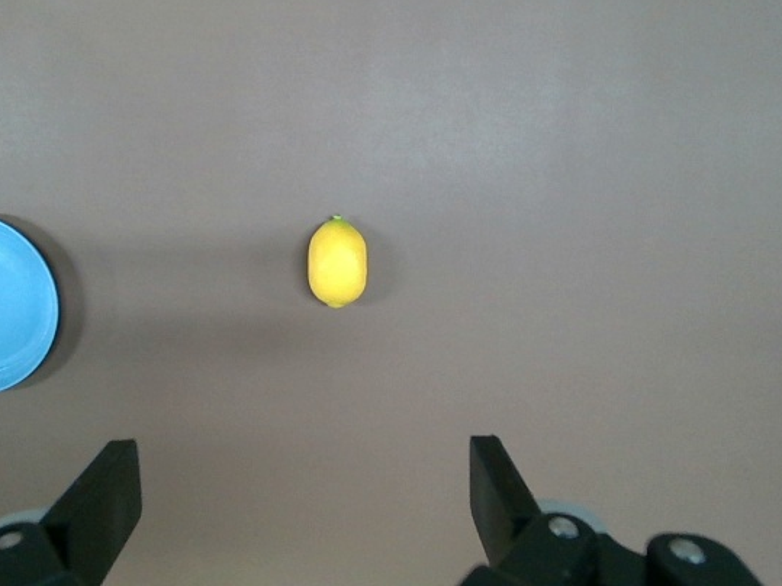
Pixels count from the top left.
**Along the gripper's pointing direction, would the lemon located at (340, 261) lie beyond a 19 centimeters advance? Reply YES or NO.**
YES

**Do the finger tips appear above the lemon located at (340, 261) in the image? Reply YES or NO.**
NO

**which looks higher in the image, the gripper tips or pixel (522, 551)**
the gripper tips

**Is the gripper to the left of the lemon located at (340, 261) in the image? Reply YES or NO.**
YES

